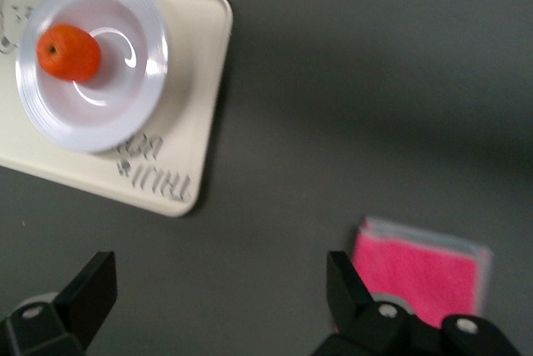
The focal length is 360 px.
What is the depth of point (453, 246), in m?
0.34
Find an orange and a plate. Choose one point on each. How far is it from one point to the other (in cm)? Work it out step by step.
Orange: pixel (69, 53), depth ≈ 41.4 cm
Plate: pixel (91, 116), depth ≈ 46.2 cm
Difference across the image ≈ 7.0 cm
Depth difference = 46.2 − 41.4 = 4.8 cm
Straight-line distance = √(difference across the image² + depth difference²) = √(7.0² + 4.8²) = 8.5 cm
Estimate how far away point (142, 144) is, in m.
0.45
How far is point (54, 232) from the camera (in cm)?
48.4
